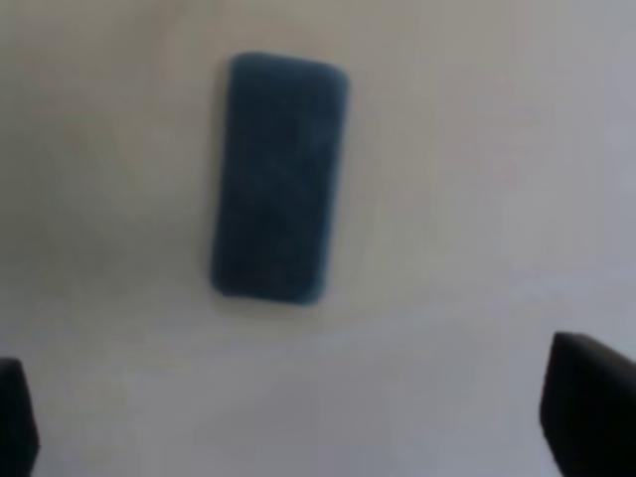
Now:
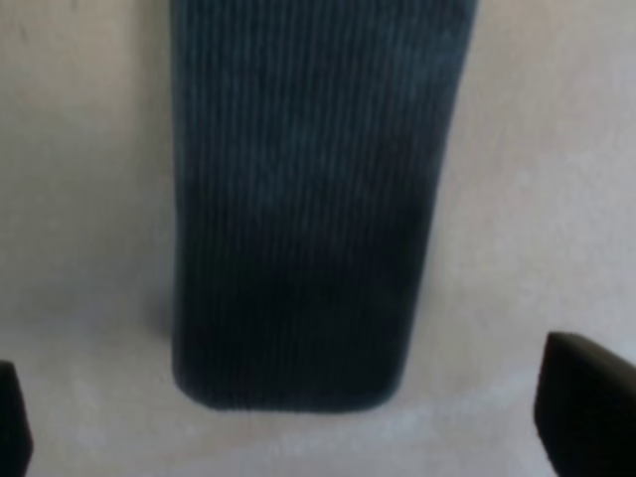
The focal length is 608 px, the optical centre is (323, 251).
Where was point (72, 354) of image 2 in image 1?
[138, 287]
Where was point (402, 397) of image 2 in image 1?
[314, 330]
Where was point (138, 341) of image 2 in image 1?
[173, 282]
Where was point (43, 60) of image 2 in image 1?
[154, 136]
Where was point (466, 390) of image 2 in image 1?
[350, 327]
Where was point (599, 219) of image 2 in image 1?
[414, 229]
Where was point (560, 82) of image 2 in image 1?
[388, 160]
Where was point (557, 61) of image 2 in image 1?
[385, 150]
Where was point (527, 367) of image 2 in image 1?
[383, 315]
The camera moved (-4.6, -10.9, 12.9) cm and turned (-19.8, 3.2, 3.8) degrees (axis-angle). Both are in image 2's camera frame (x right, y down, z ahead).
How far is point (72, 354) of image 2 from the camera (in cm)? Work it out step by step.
Same point in image 1: (138, 287)
Lens distortion: small
Without the rotation = (138, 287) rotated by (19.8, -3.2, -3.8) degrees = (88, 85)
Shift in y = 85 − 354 = -269 px
Pixels from centre = 85 − 251 = -166 px
Depth = (focal length × move down − pixels from centre × move ahead) / shift = (608 × (-10.9) − (-166) × 12.9) / (-269) = (-6627.2 − (-2141.4)) / (-269) = -4485.8 / (-269) = 16.7 cm
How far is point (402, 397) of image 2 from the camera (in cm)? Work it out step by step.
Same point in image 1: (314, 330)
Lens distortion: small
Without the rotation = (314, 330) rotated by (19.8, -3.2, -3.8) degrees = (277, 119)
Shift in y = 119 − 397 = -278 px
Pixels from centre = 119 − 251 = -132 px
Depth = (focal length × move down − pixels from centre × move ahead) / shift = (608 × (-10.9) − (-132) × 12.9) / (-278) = (-6627.2 − (-1702.8)) / (-278) = -4924.4 / (-278) = 17.7 cm
